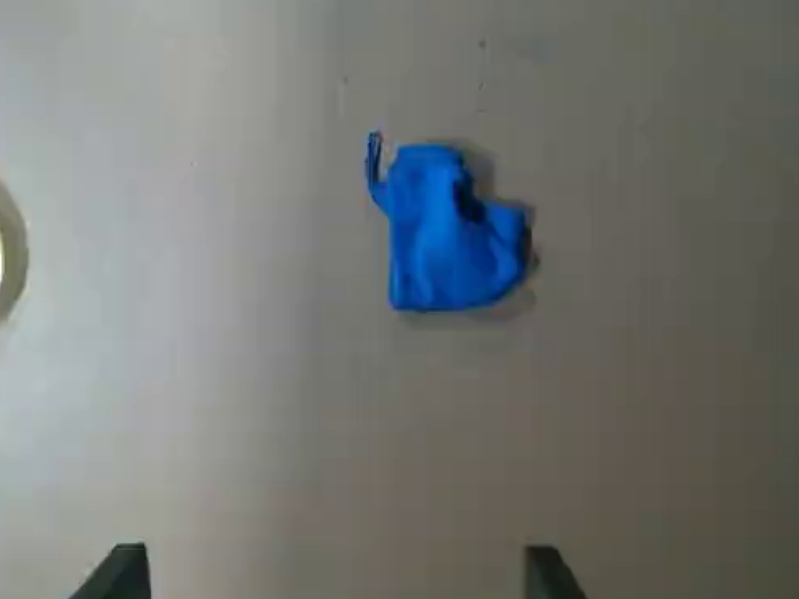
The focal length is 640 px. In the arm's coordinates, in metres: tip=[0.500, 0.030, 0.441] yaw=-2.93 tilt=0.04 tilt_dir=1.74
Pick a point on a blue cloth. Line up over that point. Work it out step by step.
Blue cloth: at (456, 245)
Spot straight below the gripper: (369, 316)
Offset right in the picture ≈ 0.076 m
Offset up in the picture ≈ 0.064 m
Picture right, in the arm's axes = (cos(yaw), sin(yaw)) = (cos(-2.93), sin(-2.93)) = (-0.978, -0.210)
Picture up, in the arm's axes = (-sin(yaw), cos(yaw)) = (0.210, -0.978)
Move = offset right × picture right + offset up × picture up = 0.076 × (-0.978, -0.210) + 0.064 × (0.210, -0.978) = (-0.061, -0.079) m
Goal = tip + move = (0.500, 0.030) + (-0.061, -0.079) = (0.439, -0.049) m
Distance to move = √((-0.061)² + (-0.079)²) = 0.100 m
Lined up before moving (within 0.02 m)? 0.100 ≥ 0.02, so no
